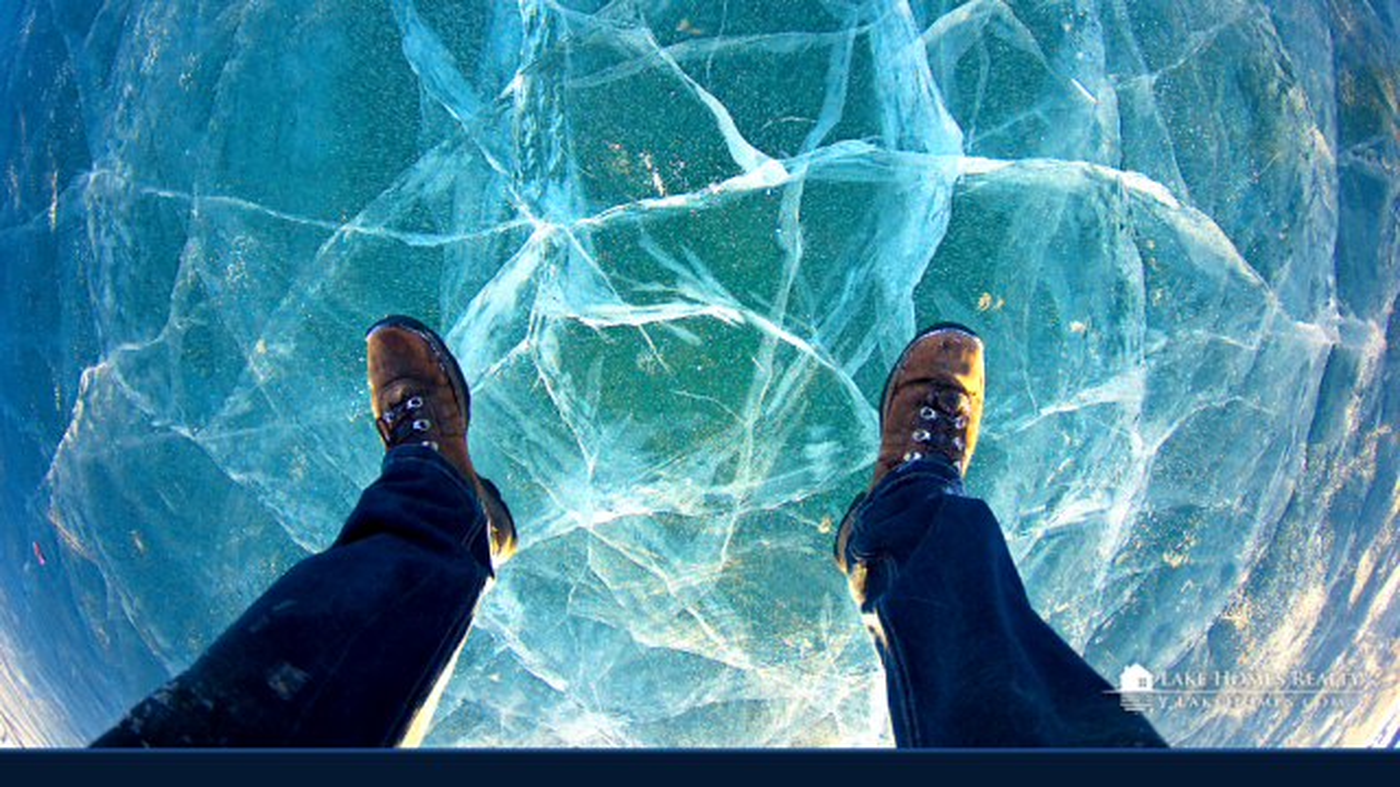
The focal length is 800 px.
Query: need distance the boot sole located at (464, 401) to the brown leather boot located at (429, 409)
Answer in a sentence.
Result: distance from the boot sole located at (464, 401) to the brown leather boot located at (429, 409) is roughly 2.1 inches
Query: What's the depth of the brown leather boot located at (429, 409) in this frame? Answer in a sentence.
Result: Measured from the camera, the brown leather boot located at (429, 409) is 34.8 inches away.
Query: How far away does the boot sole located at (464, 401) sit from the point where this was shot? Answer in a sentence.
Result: In camera coordinates, the boot sole located at (464, 401) has a depth of 36.6 inches.
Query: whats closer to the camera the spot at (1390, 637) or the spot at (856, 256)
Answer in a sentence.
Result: In the depth comparison of the spot at (1390, 637) and the spot at (856, 256), the closer one is the spot at (856, 256).
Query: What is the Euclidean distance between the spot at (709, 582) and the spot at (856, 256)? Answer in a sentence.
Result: Between the spot at (709, 582) and the spot at (856, 256), the distance is 17.5 inches.
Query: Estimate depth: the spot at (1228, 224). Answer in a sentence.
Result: The spot at (1228, 224) is at a depth of 38.2 inches.
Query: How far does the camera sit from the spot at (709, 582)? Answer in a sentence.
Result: The spot at (709, 582) is at a depth of 40.0 inches.
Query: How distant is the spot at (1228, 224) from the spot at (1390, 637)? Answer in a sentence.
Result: The actual distance between the spot at (1390, 637) and the spot at (1228, 224) is close to 25.5 inches.
